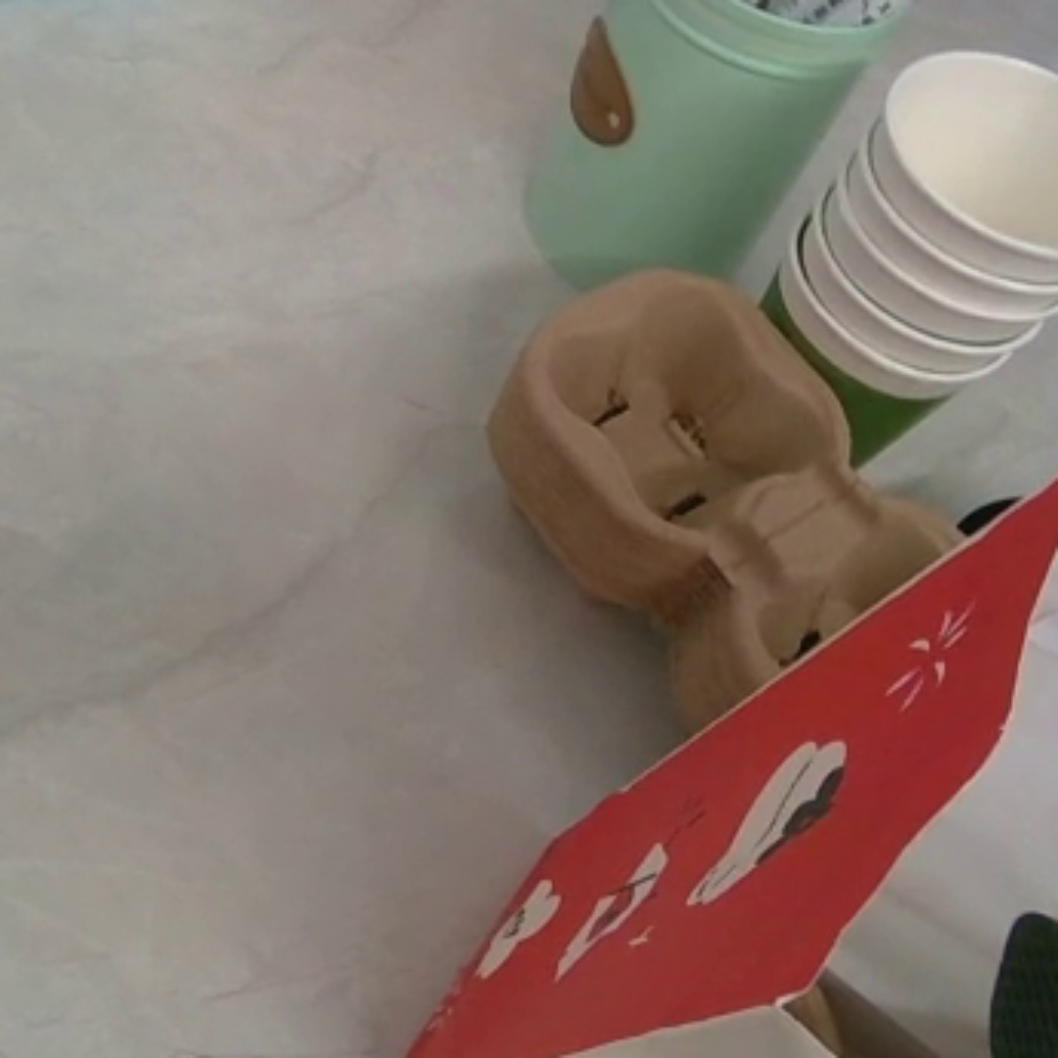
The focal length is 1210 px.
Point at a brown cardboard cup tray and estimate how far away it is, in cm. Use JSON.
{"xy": [703, 479], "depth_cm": 44.4}
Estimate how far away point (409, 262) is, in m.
0.53
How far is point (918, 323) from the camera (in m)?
0.39
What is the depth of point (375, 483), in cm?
47.3
